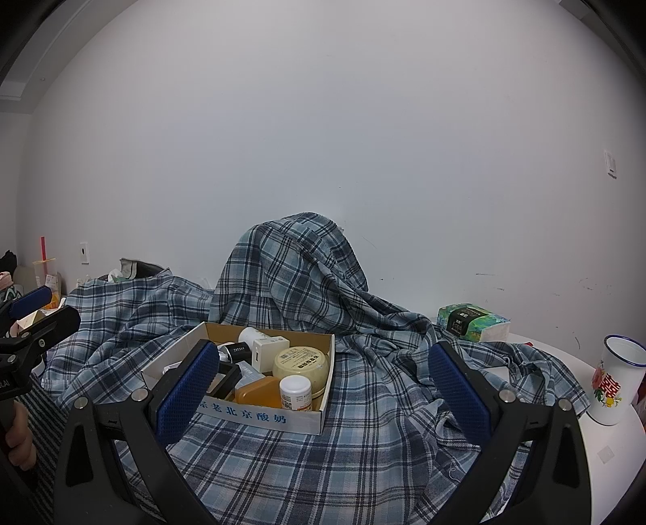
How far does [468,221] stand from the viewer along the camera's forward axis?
0.503 m

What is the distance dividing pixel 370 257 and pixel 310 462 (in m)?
0.439

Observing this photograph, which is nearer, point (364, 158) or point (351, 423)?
point (351, 423)

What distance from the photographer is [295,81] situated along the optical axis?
48.5 centimetres

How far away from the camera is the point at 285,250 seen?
418 mm

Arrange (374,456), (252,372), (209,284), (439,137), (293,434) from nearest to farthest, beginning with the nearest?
(374,456)
(293,434)
(252,372)
(439,137)
(209,284)

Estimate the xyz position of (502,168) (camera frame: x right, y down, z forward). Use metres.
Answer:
(0.450, -0.252, 0.461)

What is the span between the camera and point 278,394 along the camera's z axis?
26.4 cm

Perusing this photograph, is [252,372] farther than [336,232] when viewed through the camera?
No

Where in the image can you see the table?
(606, 456)

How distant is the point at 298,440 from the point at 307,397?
0.177 ft

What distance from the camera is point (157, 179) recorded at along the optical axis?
1.902 feet

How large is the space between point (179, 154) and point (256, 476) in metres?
0.730

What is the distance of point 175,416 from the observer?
0.062 m

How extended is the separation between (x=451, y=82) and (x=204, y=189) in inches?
27.58

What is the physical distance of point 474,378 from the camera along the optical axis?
0.067 m

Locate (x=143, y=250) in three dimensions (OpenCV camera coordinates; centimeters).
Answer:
(-55.8, -5.9, 63.0)

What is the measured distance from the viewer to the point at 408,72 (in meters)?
0.444
